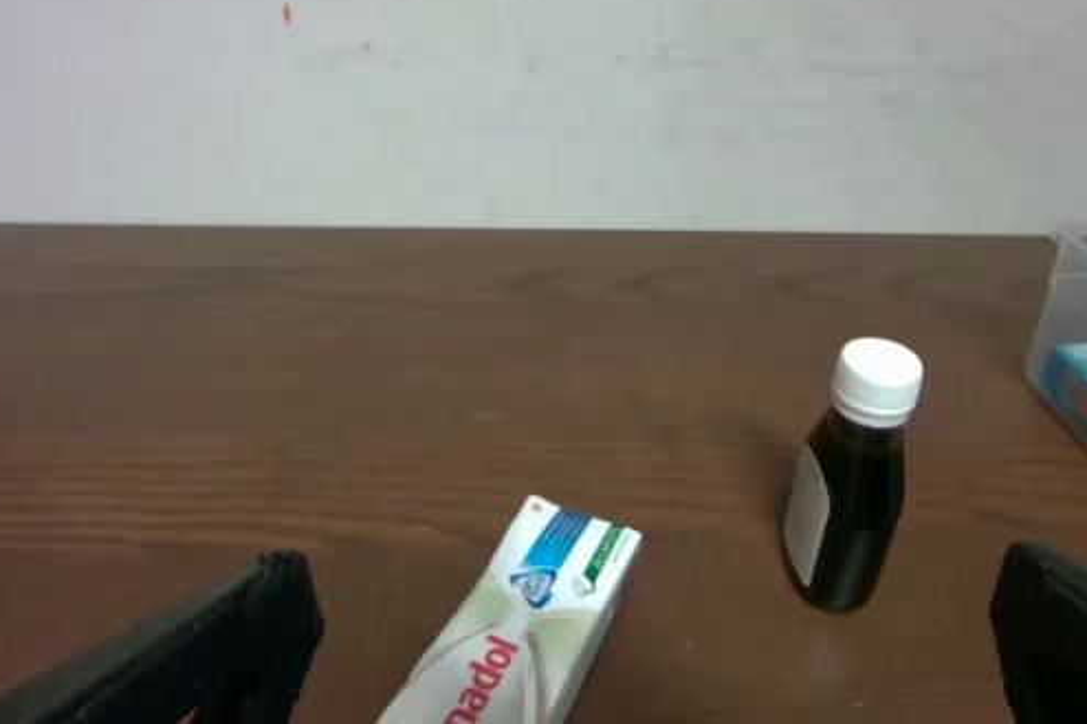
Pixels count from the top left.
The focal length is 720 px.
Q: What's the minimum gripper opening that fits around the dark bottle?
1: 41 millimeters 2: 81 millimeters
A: 1: 41 millimeters
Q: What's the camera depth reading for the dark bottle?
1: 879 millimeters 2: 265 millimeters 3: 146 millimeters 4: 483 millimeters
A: 2: 265 millimeters
